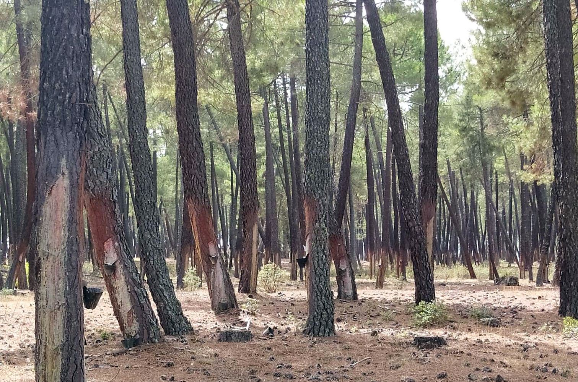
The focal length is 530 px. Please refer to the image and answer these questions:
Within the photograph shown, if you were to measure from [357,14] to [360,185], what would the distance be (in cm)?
1635

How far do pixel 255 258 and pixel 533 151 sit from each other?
7.32 meters

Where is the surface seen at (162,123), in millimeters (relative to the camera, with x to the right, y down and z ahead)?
(-4821, -2577, 20219)

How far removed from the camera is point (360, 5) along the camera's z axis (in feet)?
40.8

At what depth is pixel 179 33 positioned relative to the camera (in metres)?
8.39

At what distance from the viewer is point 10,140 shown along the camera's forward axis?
1895 cm

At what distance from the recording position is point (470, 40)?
45.6ft

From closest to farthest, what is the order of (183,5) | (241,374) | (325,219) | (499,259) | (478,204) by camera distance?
(241,374) → (325,219) → (183,5) → (499,259) → (478,204)

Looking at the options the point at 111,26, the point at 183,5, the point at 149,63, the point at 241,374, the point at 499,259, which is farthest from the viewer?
the point at 499,259

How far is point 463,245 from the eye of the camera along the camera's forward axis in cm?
1778

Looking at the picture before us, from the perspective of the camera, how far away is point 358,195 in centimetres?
3062

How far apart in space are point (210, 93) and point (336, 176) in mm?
9044

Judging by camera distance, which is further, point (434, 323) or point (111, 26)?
point (111, 26)

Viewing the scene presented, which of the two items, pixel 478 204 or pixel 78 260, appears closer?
pixel 78 260

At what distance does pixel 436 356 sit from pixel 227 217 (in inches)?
1438

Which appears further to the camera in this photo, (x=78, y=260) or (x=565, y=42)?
(x=565, y=42)

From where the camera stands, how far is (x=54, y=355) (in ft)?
12.6

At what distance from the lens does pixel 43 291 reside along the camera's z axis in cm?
381

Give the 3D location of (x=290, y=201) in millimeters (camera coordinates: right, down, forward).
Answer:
(43, 410, 20031)

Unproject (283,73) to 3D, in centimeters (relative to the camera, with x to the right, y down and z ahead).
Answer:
(-19, -392, 1767)

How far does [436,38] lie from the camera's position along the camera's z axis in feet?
30.7

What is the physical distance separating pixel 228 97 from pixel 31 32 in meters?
5.12

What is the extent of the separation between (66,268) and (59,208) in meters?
0.44
